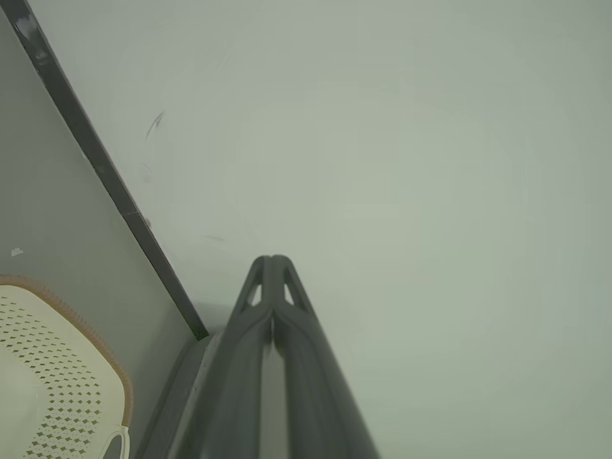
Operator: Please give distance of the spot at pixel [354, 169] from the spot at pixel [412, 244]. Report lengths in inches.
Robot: 7.5
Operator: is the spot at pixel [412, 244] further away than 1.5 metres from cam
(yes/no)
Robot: No
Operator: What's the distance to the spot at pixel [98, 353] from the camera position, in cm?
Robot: 37.9
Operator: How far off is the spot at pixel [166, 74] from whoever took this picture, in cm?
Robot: 46.4
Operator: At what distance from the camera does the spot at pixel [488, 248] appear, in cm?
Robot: 59.9
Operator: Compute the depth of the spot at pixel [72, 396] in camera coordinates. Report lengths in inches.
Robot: 15.8
